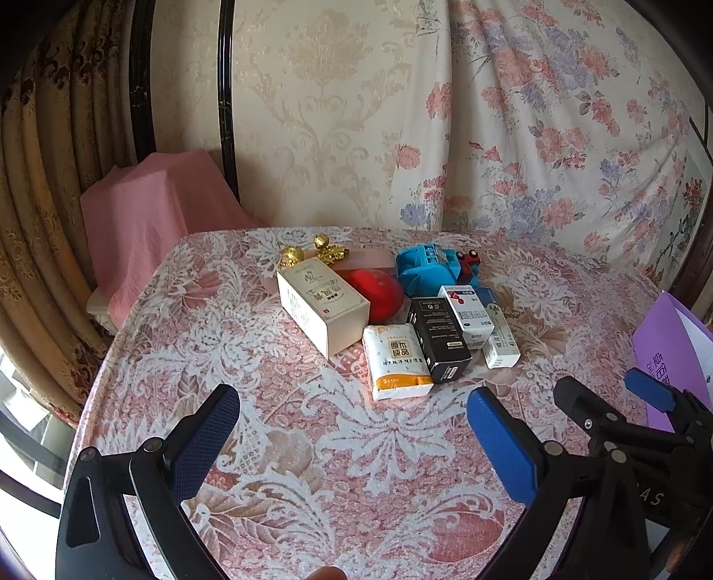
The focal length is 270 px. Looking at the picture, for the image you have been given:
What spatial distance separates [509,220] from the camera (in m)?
0.661

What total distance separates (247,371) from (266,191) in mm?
639

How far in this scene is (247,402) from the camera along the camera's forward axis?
23.1 centimetres

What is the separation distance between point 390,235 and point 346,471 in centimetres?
37.3

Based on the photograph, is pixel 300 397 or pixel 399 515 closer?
pixel 399 515

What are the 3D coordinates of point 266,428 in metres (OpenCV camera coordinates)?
(-0.074, 0.104, 0.215)

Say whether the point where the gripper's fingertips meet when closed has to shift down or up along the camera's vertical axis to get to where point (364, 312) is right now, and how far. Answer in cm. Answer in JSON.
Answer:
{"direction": "up", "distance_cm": 3.1}

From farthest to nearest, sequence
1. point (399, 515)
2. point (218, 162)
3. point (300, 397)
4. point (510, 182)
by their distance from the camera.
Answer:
point (218, 162), point (510, 182), point (300, 397), point (399, 515)

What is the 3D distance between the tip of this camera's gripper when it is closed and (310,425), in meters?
0.117

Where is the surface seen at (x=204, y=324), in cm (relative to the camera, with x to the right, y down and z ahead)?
(-17.6, 1.8, 29.5)

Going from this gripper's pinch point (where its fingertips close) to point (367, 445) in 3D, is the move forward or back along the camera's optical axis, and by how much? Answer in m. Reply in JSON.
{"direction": "forward", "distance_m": 0.080}

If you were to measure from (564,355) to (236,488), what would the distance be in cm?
39.6

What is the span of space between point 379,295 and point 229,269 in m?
0.230

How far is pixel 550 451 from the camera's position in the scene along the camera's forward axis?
59 millimetres

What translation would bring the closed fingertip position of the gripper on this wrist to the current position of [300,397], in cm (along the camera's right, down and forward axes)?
(-4.7, 4.7, 11.0)

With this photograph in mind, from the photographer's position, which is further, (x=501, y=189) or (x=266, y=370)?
(x=501, y=189)

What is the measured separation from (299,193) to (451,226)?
1.444 feet

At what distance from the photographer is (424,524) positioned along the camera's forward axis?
16.0 cm

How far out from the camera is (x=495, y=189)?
0.606 metres

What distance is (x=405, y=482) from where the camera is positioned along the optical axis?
0.615 ft

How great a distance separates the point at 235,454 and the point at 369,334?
0.167 m

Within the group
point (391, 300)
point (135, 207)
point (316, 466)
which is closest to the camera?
point (316, 466)

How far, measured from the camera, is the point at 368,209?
2.515 ft

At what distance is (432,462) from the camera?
0.199 meters

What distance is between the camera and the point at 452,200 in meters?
0.651

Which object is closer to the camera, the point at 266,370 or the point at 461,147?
the point at 266,370

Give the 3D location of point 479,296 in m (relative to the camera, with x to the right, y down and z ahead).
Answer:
(0.159, -0.015, 0.317)
